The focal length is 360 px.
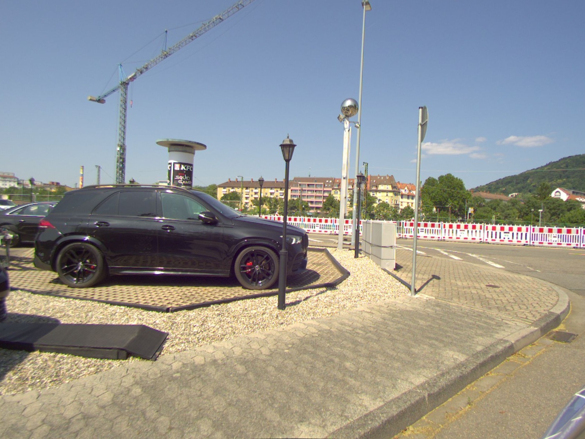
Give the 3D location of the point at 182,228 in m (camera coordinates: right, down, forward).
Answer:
(-1.85, 0.15, 6.15)

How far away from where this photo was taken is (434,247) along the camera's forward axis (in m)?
16.5

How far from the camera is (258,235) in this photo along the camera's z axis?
618 centimetres

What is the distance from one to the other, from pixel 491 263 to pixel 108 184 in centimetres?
1199

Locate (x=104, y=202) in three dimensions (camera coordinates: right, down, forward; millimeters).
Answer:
(-3277, -278, 6337)

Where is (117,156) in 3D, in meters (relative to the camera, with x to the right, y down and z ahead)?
(-33.54, -11.66, 69.52)

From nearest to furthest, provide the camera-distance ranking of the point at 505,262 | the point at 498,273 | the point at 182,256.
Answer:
the point at 182,256 < the point at 498,273 < the point at 505,262

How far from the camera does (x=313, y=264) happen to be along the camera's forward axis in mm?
9020

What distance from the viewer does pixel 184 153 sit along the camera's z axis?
17.6m

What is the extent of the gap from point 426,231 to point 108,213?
797 inches

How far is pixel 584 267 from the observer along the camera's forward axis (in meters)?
11.3

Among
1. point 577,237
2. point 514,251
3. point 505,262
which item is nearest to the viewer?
point 505,262

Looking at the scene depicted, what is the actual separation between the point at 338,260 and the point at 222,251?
3.84m

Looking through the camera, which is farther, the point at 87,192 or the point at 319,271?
the point at 319,271

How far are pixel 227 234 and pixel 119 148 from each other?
72.0 m

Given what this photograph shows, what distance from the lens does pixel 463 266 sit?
10762mm

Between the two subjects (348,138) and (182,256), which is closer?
(182,256)

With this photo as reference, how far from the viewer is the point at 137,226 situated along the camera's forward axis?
619cm

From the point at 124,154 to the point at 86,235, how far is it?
71149mm

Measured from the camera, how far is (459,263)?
1168cm

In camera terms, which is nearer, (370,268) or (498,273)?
(370,268)

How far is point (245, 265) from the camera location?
618cm

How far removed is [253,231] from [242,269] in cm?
65
